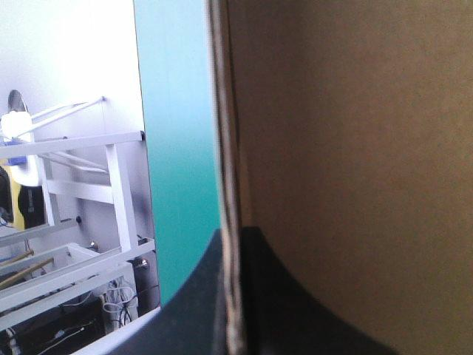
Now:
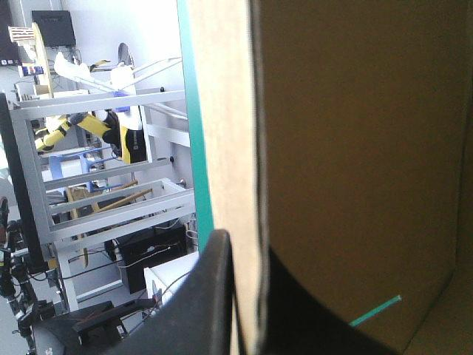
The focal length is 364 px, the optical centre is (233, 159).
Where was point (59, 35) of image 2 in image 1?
out of view
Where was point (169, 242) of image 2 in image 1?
[82, 321]
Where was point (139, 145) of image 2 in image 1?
[35, 206]
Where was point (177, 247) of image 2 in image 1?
[94, 326]
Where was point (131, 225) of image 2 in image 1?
[31, 307]
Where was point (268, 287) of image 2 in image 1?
on the gripper
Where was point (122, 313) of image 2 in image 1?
out of view
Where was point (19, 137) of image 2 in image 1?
out of view
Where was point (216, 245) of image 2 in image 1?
on the gripper
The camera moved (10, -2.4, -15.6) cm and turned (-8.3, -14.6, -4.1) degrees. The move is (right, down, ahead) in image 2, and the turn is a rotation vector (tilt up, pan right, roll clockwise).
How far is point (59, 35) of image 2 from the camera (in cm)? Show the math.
In image 1: out of view, so can't triangulate
Depth by eye ~ 401.3 cm
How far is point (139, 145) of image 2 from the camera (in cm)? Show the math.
In image 1: (35, 206)
Lens distortion: small
With the camera's turn undone = (35, 206) rotated by (8.3, 14.6, 4.1) degrees = (143, 141)
Parallax in x = 143 - 139 = 4 px, too small to triangulate
Depth by eye ~ 352.2 cm
